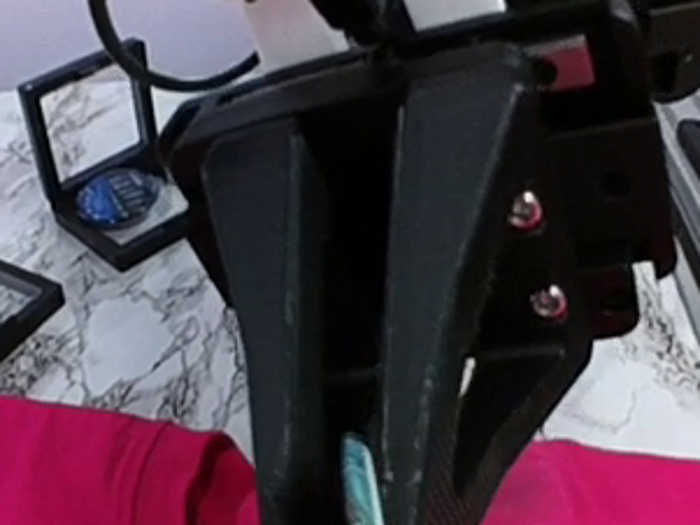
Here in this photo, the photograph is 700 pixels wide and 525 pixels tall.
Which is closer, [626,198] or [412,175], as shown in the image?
[412,175]

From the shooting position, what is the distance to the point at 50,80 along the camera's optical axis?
0.358m

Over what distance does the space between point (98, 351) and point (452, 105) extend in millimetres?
239

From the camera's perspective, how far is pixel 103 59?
14.62 inches

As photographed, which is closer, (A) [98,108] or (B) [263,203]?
(B) [263,203]

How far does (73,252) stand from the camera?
0.380 meters

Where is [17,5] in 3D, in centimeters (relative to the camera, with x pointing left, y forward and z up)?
(26.6, 58.0, 21.0)

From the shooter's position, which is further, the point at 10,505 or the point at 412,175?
the point at 10,505

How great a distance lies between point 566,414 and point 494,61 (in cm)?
18.6

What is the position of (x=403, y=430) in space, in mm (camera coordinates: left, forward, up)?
(-7, 101, -22)

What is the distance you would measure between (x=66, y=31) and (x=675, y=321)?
1.645 feet

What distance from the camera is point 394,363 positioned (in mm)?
106

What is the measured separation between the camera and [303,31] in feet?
0.523

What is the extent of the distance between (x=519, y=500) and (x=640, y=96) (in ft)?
0.490

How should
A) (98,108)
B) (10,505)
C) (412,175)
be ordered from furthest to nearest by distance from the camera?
(98,108) → (10,505) → (412,175)

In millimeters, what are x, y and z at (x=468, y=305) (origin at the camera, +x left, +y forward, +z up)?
(-17, 110, -6)

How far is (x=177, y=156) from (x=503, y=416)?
8.0 centimetres

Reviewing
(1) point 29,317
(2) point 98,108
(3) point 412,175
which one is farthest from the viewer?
(2) point 98,108

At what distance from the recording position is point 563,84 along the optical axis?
143 millimetres

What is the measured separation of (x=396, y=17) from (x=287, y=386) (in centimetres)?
8.0

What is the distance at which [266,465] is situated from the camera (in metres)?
0.106

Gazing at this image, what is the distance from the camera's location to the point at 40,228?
15.59 inches

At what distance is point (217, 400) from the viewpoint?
0.298 m
